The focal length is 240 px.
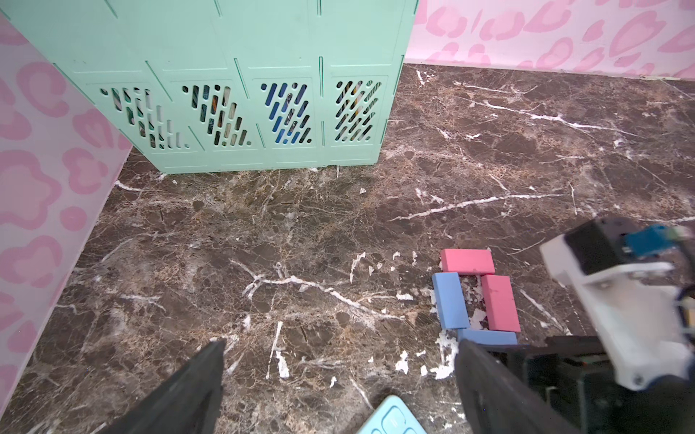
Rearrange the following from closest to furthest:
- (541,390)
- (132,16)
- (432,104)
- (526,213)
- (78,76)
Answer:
(541,390), (132,16), (78,76), (526,213), (432,104)

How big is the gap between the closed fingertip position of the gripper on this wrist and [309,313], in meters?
0.210

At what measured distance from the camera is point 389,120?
16.66 inches

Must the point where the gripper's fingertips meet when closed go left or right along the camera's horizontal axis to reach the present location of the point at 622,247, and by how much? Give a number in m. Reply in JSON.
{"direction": "right", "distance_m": 0.163}

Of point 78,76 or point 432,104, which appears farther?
point 432,104

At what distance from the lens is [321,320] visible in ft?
0.955

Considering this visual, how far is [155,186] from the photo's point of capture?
0.359m

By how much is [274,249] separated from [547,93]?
0.570 meters

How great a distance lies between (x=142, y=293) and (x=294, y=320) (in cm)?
18.9

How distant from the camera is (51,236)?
0.319m

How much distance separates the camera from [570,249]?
16.0cm

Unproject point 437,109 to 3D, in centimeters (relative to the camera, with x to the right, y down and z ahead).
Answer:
(17.5, -18.0, 43.7)

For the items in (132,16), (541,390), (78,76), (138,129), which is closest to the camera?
(541,390)

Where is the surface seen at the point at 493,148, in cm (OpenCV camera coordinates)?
(25.7, -10.7, 40.5)

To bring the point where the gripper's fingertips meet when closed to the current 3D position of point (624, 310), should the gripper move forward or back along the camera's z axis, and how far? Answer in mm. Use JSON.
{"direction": "forward", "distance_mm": 43}

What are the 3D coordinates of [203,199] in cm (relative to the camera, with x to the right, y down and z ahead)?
(-19.6, -2.4, 35.2)

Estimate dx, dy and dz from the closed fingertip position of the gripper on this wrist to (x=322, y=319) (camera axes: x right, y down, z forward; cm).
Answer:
(-2.1, 6.5, 19.6)

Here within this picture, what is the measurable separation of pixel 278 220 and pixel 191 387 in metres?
0.275

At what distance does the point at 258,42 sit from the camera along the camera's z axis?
21.8 cm

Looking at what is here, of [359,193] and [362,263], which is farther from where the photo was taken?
[359,193]

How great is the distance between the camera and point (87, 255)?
315 millimetres

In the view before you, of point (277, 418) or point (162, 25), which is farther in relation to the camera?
point (277, 418)

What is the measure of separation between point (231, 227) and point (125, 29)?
211 millimetres

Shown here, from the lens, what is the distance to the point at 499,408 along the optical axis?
7.3 centimetres

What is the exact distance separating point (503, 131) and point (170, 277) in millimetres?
552

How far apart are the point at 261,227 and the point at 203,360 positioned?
0.265 m

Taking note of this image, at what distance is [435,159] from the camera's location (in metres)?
0.392
